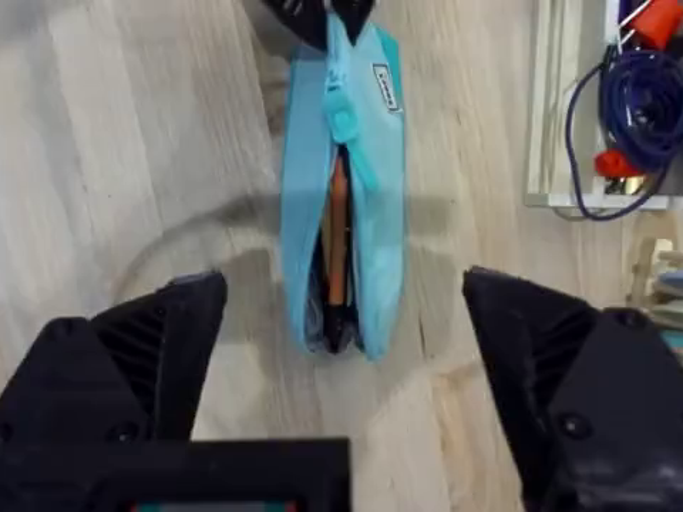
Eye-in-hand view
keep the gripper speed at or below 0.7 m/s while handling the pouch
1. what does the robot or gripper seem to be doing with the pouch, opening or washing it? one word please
opening
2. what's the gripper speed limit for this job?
0.7 m/s
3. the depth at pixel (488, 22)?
0.396 metres.
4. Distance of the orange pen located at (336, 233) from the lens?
0.329 metres.
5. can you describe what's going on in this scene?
a light blue zippered pouch sits partly open on a pale wooden surface, with some pen-like items showing inside. black gripper parts are visible around the edges of the view. off to the right there's a light-coloured tray holding a coiled dark blue cord and some red items.
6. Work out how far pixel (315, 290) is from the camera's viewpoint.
0.349 metres.
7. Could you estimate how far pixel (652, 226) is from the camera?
0.430 metres.
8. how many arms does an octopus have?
an octopus has eight arms.
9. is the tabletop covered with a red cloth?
no, it's bare pale wood
